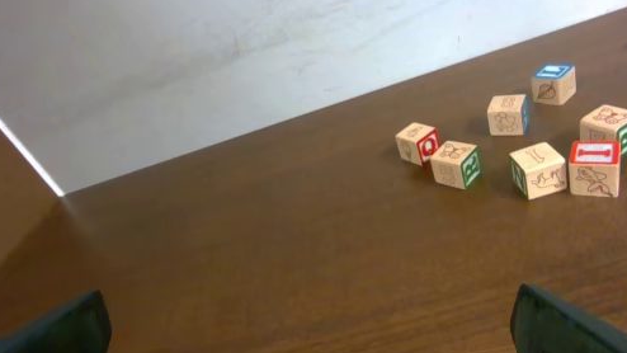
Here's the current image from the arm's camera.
Seen from the wrist camera, the butterfly block at pixel (536,161) is offset from the fingertips by 6.8 in to the right.
Along the tool axis, the butterfly block at pixel (536,161) sits beyond the tool tip by 8.5 in.
